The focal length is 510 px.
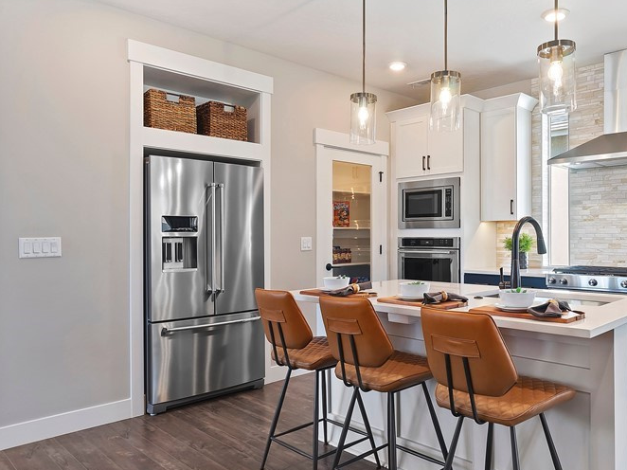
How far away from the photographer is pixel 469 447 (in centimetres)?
226

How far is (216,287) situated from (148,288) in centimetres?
49

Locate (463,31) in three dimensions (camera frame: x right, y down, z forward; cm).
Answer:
(115, -154, 390)

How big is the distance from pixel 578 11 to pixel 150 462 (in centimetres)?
392

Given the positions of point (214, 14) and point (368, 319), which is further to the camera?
point (214, 14)

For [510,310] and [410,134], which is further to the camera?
[410,134]

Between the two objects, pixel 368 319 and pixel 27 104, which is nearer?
pixel 368 319

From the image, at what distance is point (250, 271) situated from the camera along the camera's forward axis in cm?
423

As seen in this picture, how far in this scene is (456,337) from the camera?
1682mm

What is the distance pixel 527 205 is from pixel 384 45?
199cm

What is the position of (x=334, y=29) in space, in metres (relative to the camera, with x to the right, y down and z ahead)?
(0.18, -1.52, 3.92)

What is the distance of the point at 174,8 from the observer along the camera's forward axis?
3.69 m

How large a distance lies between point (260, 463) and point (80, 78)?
265 cm

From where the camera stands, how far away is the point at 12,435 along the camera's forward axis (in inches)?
127

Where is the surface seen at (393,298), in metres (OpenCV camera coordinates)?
(0.41, 0.32, 2.54)

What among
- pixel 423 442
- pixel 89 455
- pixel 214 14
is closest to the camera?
pixel 423 442

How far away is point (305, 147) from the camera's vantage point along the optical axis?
4674 mm

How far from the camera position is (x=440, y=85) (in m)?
2.53

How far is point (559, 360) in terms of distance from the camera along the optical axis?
6.38 feet

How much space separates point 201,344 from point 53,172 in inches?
59.0

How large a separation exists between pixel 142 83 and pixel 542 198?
3.53 m

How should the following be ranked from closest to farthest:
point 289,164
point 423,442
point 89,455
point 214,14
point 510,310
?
point 510,310 → point 423,442 → point 89,455 → point 214,14 → point 289,164

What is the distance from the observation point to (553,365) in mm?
1965
